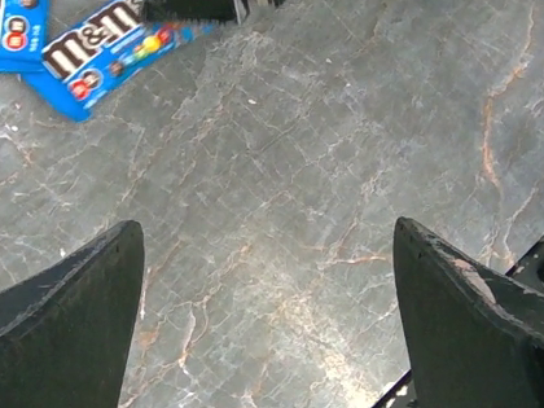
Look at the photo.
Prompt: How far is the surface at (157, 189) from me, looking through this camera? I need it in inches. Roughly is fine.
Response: 15 in

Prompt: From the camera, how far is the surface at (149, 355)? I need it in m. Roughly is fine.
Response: 0.37 m

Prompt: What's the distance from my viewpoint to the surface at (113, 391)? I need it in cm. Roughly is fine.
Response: 12 cm

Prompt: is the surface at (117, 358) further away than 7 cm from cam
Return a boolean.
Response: true

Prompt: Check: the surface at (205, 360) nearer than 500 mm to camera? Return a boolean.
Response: true

